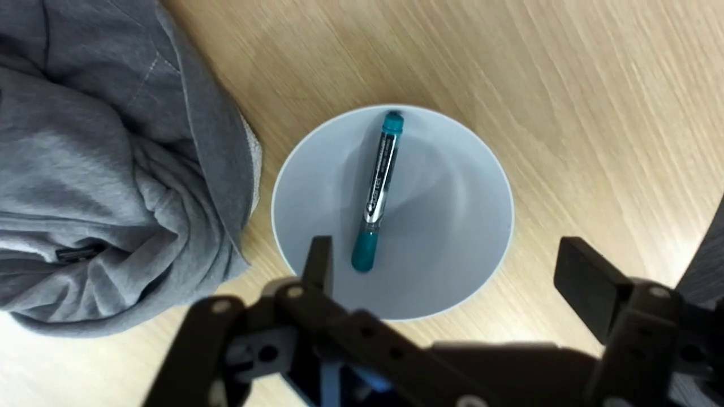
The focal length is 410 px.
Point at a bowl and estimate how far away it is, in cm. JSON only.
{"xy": [470, 226], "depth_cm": 33.7}
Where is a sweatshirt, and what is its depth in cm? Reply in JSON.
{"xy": [142, 169], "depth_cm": 29.7}
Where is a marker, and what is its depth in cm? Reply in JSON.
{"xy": [380, 187], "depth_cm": 32.4}
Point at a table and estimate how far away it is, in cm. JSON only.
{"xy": [594, 113], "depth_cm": 31.5}
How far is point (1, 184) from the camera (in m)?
0.263
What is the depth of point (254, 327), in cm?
11.0
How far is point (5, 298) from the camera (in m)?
0.352
